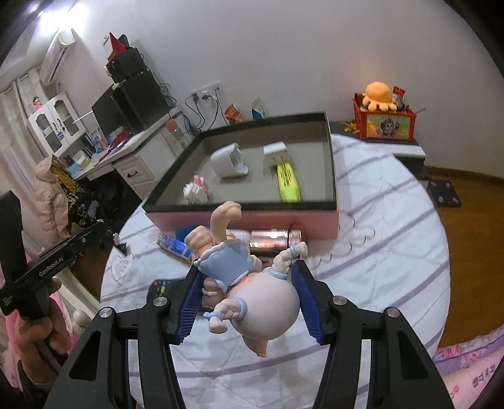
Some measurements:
[request] So to get the metal cylinder to the small charger, are we moving it closer to the camera or farther from the camera?
[reply] Farther.
[request] If someone slid the foil pack over to the flat bar, would it travel up or down in the frame?
[reply] Up.
[request] The toy crate seen at <387, 124>: which way does the small charger have to move to get there, right or left?
[reply] Right.
[request] Given that the foil pack won't move, must the small charger go left or right to reach it?
[reply] Left.
[request] Compared to the toy crate seen at <387, 124>, does the metal cylinder lie to the left or the right in this wrist-camera image?
[reply] Left.
[request] Is the cup-shaped holder seen at <228, 160> over 31 millimeters across? Yes or no?
[reply] Yes.
[request] Answer farther or closer: relative to the camera, which way must the toy crate seen at <387, 124> move to reach the small charger?
[reply] Closer.
